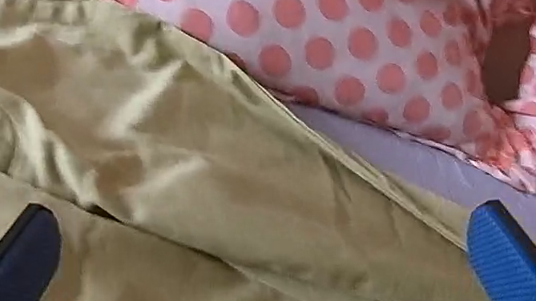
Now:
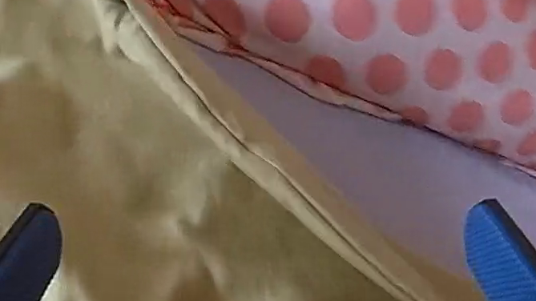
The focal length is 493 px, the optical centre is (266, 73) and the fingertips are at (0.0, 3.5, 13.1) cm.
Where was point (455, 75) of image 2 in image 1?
[332, 62]
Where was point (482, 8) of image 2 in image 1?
[345, 8]
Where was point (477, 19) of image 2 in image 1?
[342, 17]
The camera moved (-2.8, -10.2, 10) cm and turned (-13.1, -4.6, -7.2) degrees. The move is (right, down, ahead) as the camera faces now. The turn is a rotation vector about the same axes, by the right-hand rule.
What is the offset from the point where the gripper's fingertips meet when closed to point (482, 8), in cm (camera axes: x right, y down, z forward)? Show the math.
Match in image 1: (345, 8)
Lens distortion: significant, but it mostly cancels in the depth
With the camera's turn undone = (345, 8) rotated by (13.1, 4.6, 7.2) degrees = (408, -100)
Disparity in y = -100 - 8 = -108 px
Pixels from centre = -100 - 73 = -173 px
Depth = (focal length * move down - pixels from centre * move ahead) / disparity = (493 * (-10.2) - (-173) * 10) / (-108) = (-5028.6 - (-1730)) / (-108) = -3298.6 / (-108) = 30.5 cm
Right of the camera ~ 14.5 cm
Down from the camera ~ -4.3 cm
From the fingertips = (right, down, depth) - fingertips = (14.5, -4.3, 30.5) - (0.0, 3.5, 13.1) = (14.5, -7.8, 17.4) cm
Between the fingers? no
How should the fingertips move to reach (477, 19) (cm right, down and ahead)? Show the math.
Match in image 1: (342, 17)
Lens distortion: significant, but it mostly cancels in the depth
With the camera's turn undone = (342, 17) rotated by (13.1, 4.6, 7.2) degrees = (403, -91)
Disparity in y = -91 - 19 = -110 px
Pixels from centre = -91 - 73 = -164 px
Depth = (focal length * move down - pixels from centre * move ahead) / disparity = (493 * (-10.2) - (-164) * 10) / (-110) = (-5028.6 - (-1640)) / (-110) = -3388.6 / (-110) = 30.8 cm
Right of the camera ~ 14.2 cm
Down from the camera ~ -3.6 cm
From the fingertips = (right, down, depth) - fingertips = (14.2, -3.6, 30.8) - (0.0, 3.5, 13.1) = (14.2, -7.1, 17.7) cm
Between the fingers? no
